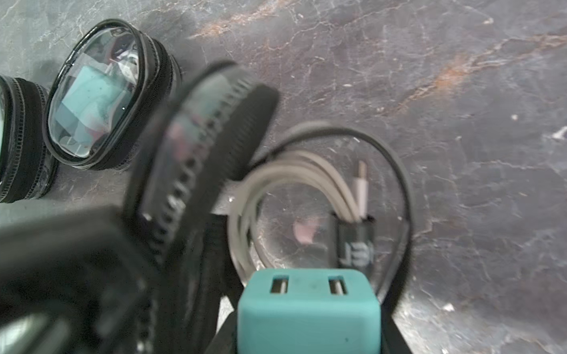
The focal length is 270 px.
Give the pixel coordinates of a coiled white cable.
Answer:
(297,171)

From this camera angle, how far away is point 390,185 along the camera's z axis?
147 mm

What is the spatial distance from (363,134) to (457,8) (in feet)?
0.260

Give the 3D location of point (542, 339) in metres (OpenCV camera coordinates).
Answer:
(0.121, 0.070, 0.116)

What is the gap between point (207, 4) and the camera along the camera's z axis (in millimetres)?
208

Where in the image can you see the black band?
(355, 249)

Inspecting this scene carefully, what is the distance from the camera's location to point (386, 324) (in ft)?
0.267

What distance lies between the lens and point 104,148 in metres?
0.195

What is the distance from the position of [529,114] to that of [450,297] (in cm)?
9.3

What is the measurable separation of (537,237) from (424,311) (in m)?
0.063

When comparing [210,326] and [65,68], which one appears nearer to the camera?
[210,326]

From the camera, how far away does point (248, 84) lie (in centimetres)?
6.9

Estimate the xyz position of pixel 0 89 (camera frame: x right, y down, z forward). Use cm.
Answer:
(-23.6, -6.8, 24.2)

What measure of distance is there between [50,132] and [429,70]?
262mm

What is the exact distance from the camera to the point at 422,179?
141 mm

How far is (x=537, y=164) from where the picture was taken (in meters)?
0.121

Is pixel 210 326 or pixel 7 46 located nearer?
pixel 210 326

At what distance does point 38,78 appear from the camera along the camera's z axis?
291 mm
